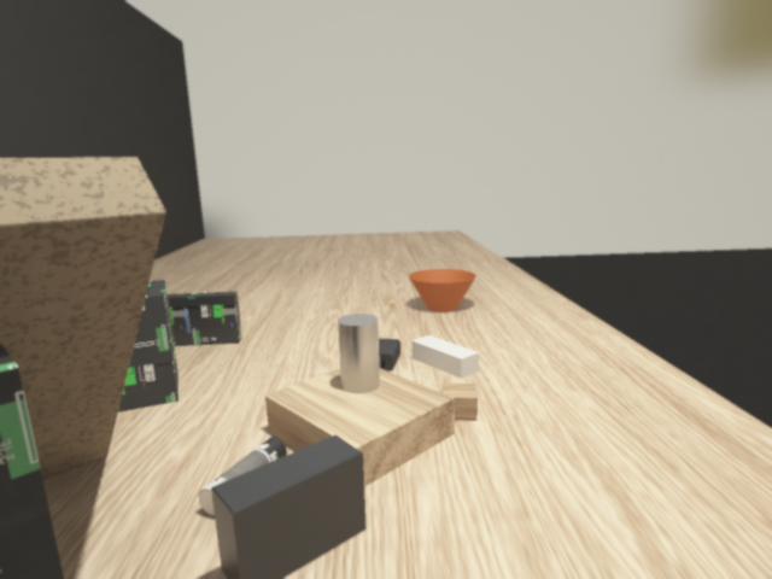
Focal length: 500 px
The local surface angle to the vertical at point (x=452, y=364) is 0 degrees.
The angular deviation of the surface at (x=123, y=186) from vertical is 47 degrees.
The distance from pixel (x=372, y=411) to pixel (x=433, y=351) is 0.16 meters.
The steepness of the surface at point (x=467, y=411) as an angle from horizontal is 90 degrees.
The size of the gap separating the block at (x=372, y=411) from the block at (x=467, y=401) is 0.01 meters.
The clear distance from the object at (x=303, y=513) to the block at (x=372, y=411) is 0.02 meters.
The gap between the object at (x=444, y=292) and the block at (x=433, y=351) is 0.13 meters.
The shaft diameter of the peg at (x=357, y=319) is 0.03 meters.
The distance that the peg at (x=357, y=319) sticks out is 0.06 meters.
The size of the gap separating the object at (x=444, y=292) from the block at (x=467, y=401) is 0.26 meters.
